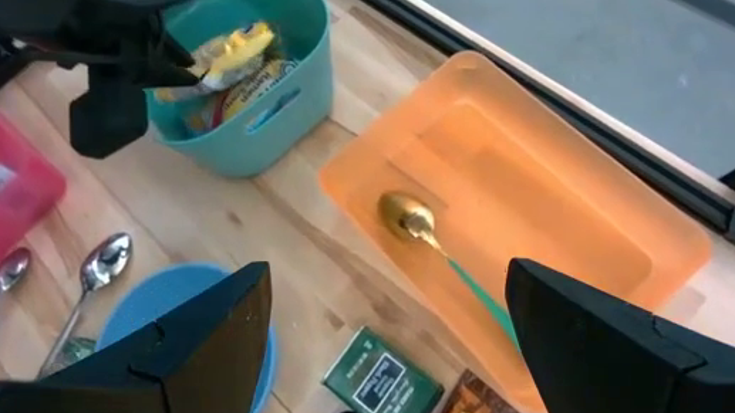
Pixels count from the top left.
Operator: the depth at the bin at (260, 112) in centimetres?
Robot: 38.1cm
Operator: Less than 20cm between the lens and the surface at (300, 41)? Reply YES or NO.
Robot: NO
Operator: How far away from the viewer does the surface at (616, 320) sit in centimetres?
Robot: 7.5cm
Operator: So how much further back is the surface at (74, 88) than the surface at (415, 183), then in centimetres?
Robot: 9.9cm
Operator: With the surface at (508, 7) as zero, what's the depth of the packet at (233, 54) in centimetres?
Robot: -109.4cm
